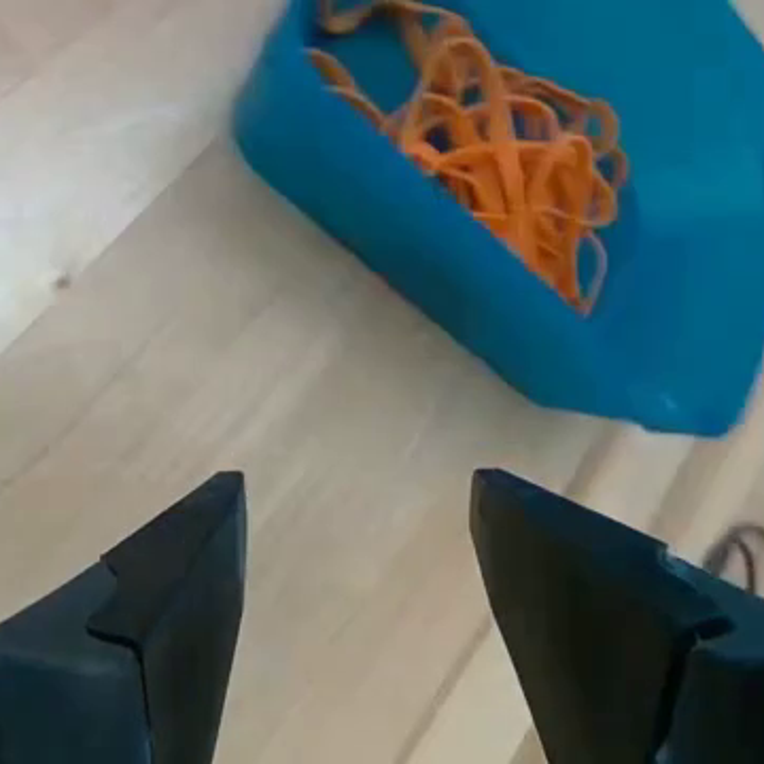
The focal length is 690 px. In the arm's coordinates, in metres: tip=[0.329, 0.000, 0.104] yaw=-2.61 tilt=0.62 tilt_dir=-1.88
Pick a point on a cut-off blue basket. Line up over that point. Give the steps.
Cut-off blue basket: pixel (756, 147)
Going straight down, the gripper lands at: (158, 469)
Offset right in the picture ≈ 0.204 m
Offset up in the picture ≈ 0.113 m
Picture right, in the arm's axes = (cos(yaw), sin(yaw)) = (cos(-2.61), sin(-2.61)) = (-0.862, -0.507)
Picture up, in the arm's axes = (-sin(yaw), cos(yaw)) = (0.507, -0.862)
Move = offset right * picture right + offset up * picture up = 0.204 * (-0.862, -0.507) + 0.113 * (0.507, -0.862) = (-0.119, -0.201) m
New position = tip + move = (0.329, 0.000) + (-0.119, -0.201) = (0.210, -0.201) m
Length of the move = sqrt((-0.119)^2 + (-0.201)^2) = 0.234 m
Lined up before moving (within 0.02 m)? 0.234 >= 0.02, so no
